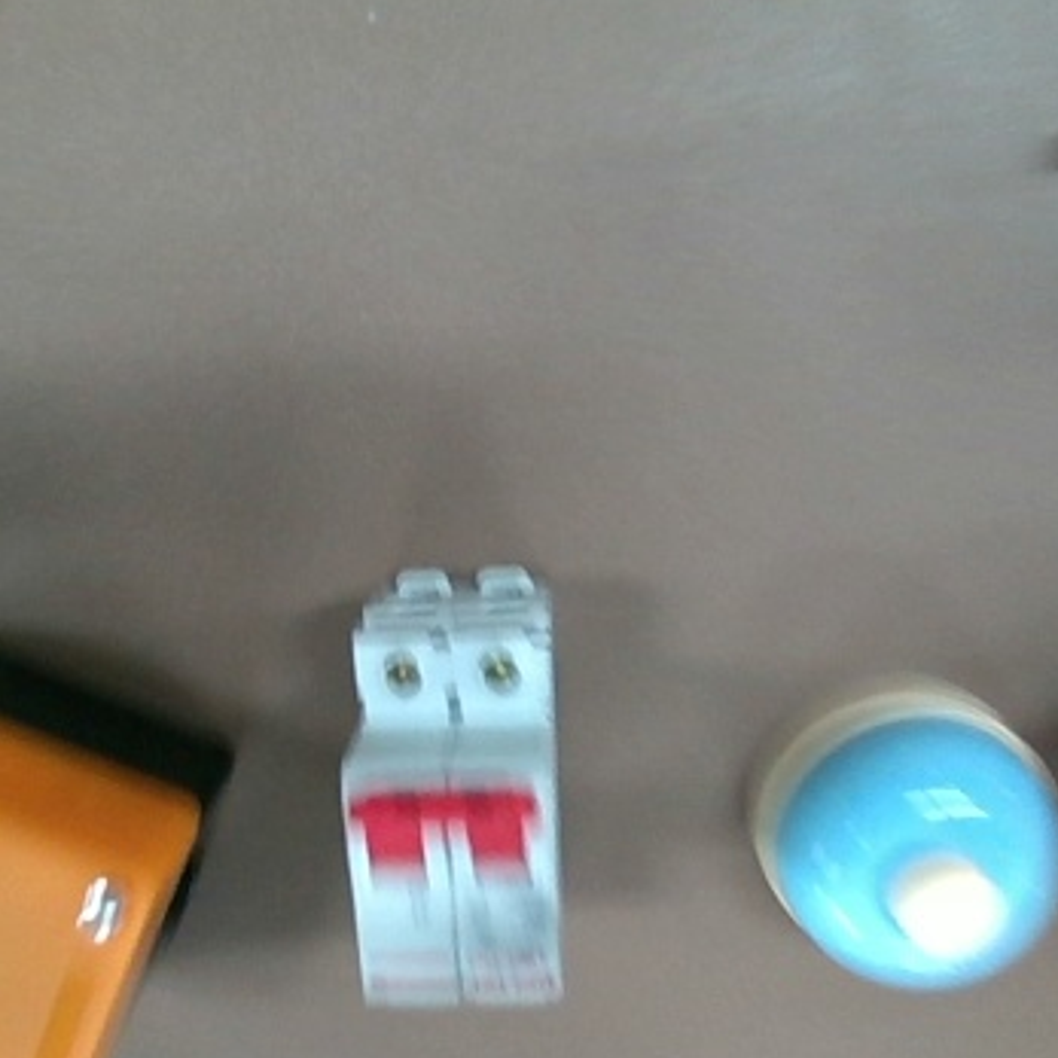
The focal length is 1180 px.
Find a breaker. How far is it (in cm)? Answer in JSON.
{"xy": [455, 830], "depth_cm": 19.8}
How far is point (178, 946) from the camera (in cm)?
28.6
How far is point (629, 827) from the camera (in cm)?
27.3
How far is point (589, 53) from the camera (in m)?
0.215
